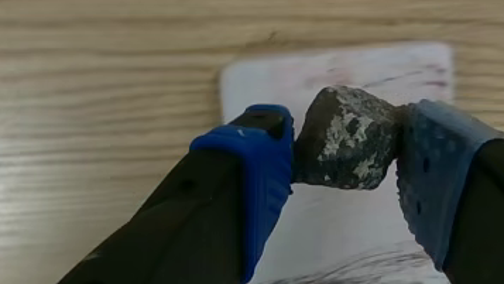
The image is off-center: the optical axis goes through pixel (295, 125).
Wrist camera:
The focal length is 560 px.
What is the position of the mineral in inches, measured from the camera along the axes x right, y down, z forward?

(0.4, 0.1, 4.8)

